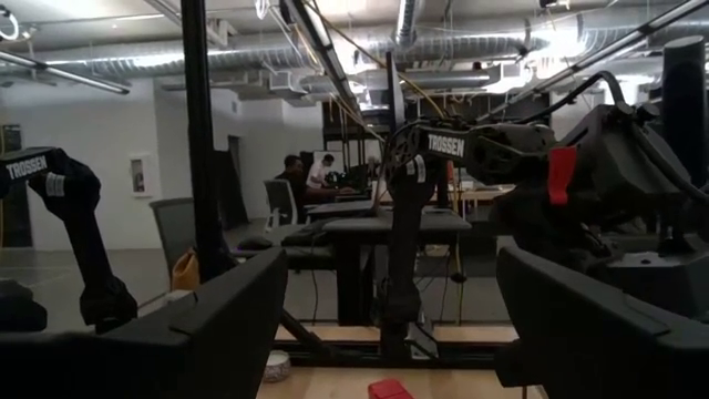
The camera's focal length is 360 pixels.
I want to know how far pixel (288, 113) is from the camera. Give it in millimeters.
5787

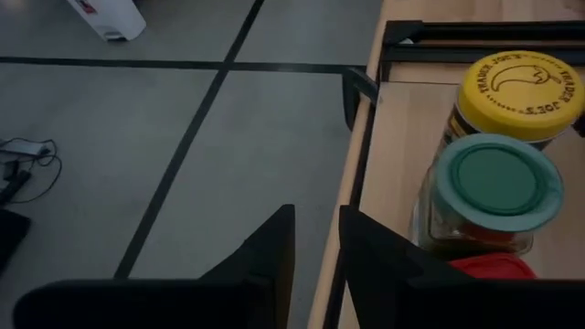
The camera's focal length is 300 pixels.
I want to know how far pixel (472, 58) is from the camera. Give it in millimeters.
459

